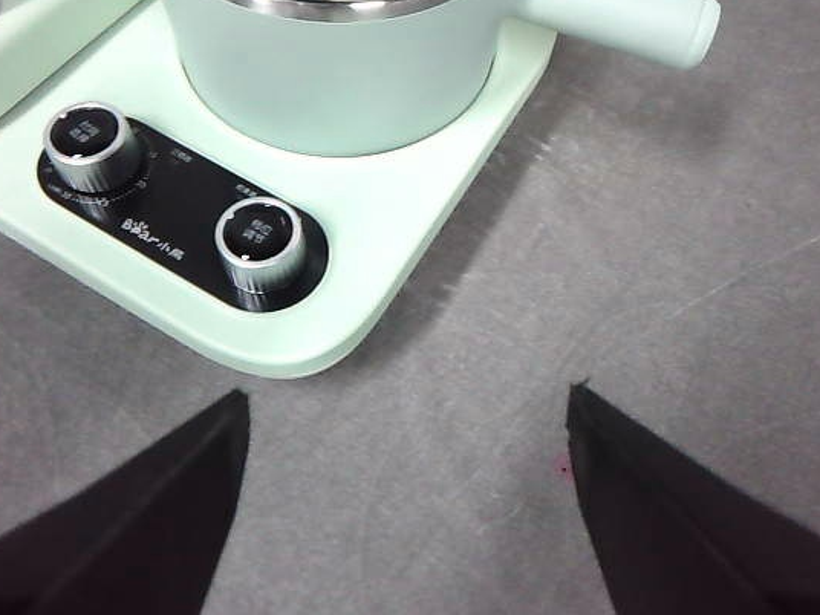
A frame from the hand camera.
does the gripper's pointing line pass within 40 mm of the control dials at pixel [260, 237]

No

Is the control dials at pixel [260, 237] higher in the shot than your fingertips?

Yes.

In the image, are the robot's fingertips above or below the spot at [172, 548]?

In the image, the robot's fingertips are above the spot at [172, 548].

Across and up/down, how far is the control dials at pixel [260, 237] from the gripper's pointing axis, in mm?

It's 56 mm to the left and 20 mm down in the gripper's frame.

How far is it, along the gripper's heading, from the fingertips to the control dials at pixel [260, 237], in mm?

143 mm from the fingertips.

